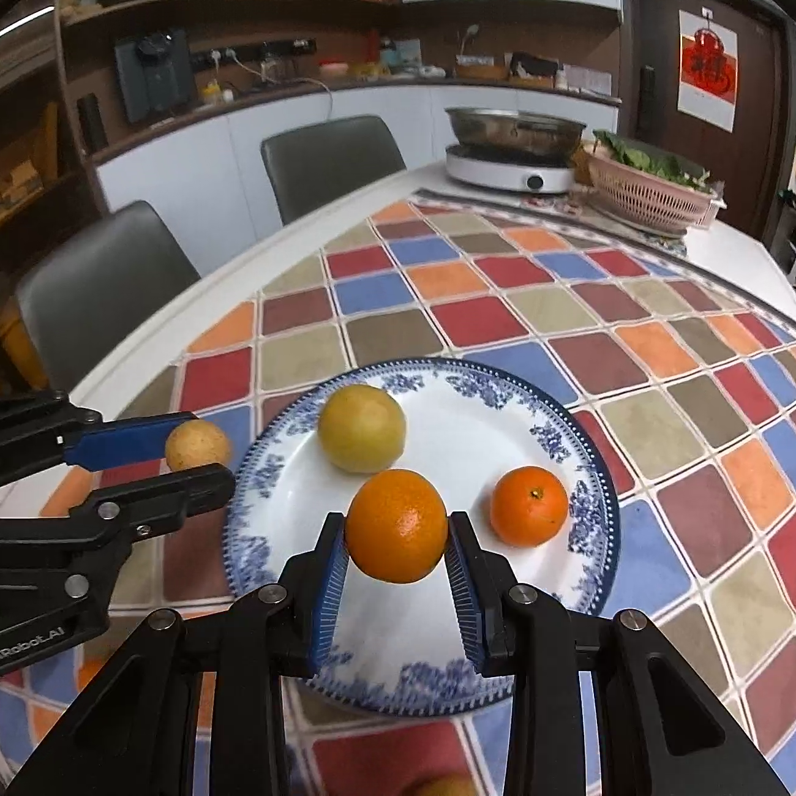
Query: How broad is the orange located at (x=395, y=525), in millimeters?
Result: 31 mm
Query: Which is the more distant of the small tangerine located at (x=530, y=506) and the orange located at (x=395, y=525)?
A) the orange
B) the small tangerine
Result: B)
